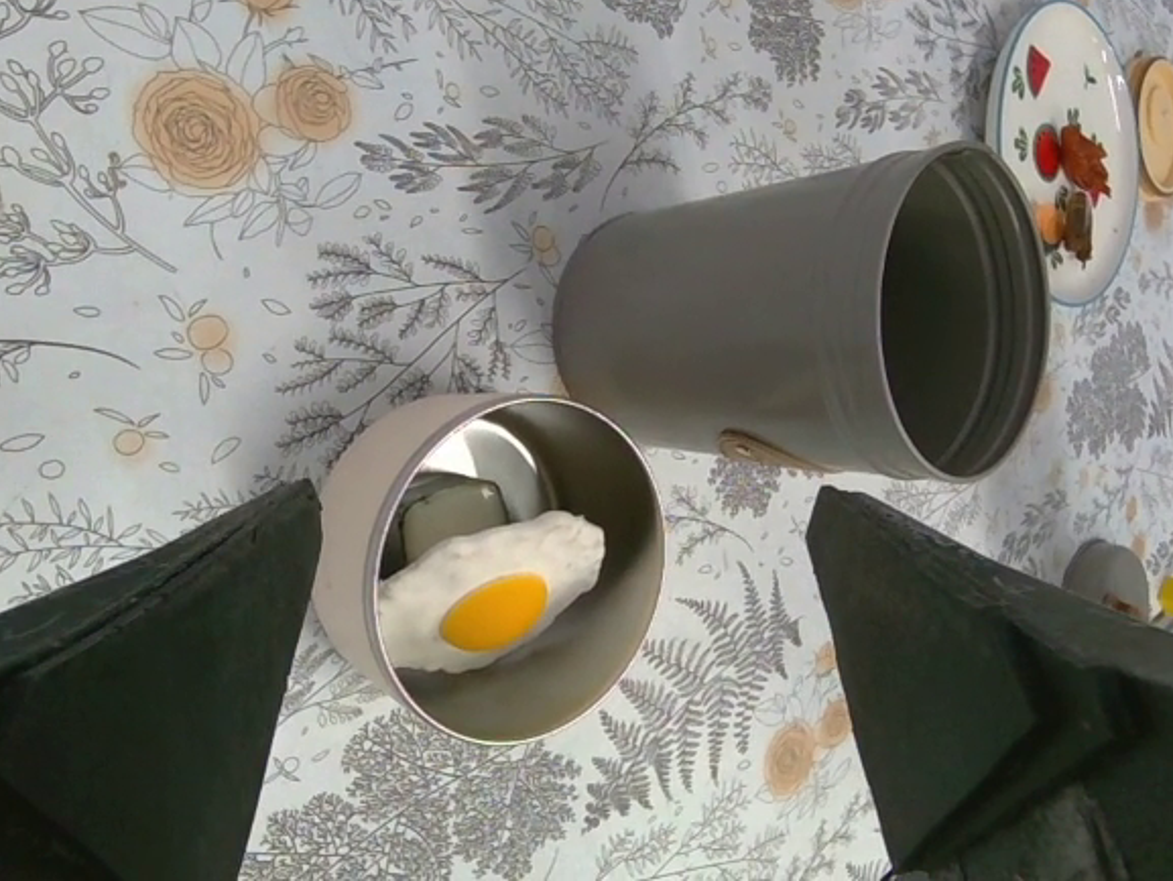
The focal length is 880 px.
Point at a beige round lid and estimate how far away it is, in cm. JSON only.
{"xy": [1167, 106], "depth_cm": 70.7}
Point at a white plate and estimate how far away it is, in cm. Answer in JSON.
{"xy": [1082, 92], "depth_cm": 62.5}
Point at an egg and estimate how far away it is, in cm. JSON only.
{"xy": [497, 580], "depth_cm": 29.2}
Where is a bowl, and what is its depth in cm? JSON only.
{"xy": [537, 444], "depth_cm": 34.7}
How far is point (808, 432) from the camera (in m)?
0.280
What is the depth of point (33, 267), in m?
0.256
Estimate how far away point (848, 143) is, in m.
0.480
